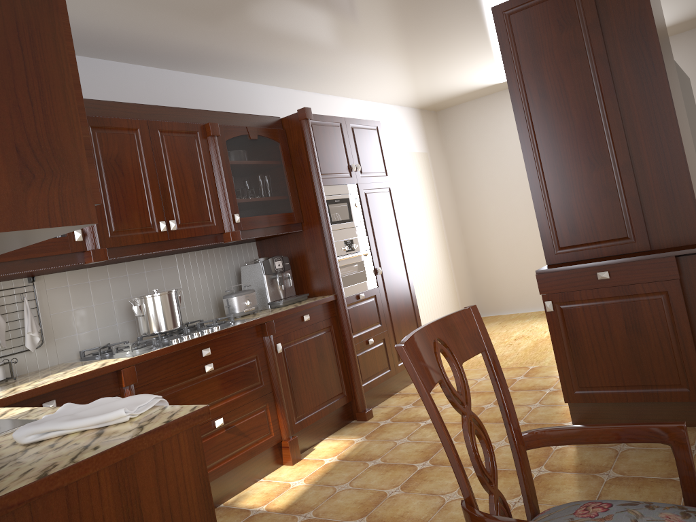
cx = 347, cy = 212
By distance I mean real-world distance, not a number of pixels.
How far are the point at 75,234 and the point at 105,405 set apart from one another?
1.40m

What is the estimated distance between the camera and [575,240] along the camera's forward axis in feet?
9.99

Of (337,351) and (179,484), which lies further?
(337,351)

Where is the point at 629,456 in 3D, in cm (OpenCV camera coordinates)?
(119, 103, 253)

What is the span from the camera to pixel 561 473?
2505mm

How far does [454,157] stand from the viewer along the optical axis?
702cm

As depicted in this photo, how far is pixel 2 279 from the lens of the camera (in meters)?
2.64

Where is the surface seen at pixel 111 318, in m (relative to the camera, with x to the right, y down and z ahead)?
(-1.27, 0.57, 3.23)

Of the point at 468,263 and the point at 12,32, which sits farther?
the point at 468,263

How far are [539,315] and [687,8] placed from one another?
316cm

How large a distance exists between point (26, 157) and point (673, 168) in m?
2.69

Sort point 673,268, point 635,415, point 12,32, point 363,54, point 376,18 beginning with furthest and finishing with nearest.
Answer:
1. point 363,54
2. point 376,18
3. point 635,415
4. point 673,268
5. point 12,32

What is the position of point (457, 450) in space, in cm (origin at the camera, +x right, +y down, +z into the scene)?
(55, 118, 299)

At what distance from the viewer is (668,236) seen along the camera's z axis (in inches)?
111

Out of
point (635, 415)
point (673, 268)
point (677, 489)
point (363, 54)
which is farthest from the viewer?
point (363, 54)

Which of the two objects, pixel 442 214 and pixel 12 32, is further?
pixel 442 214

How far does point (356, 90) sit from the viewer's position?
17.6 ft

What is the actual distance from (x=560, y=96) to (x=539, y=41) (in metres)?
0.31

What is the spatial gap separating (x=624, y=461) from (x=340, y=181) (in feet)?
7.96

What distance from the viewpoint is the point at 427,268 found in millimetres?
6175

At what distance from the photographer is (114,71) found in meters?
3.55

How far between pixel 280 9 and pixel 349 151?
1312mm

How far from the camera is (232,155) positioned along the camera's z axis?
355 cm
